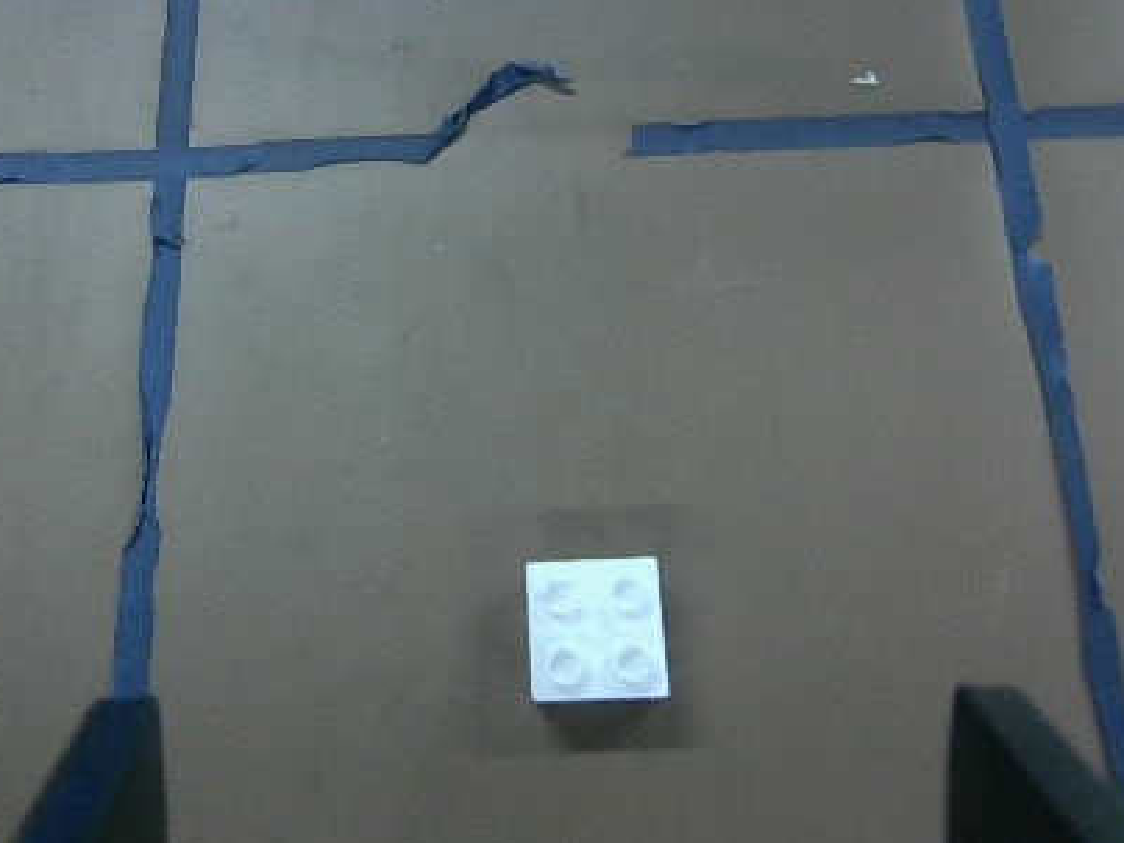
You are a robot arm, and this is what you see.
From this vantage point, how far off is the white block, in centimeters? Return JSON.
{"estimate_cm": 30.6}
the white block, width
In centimeters, please. Return JSON.
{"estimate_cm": 3.2}
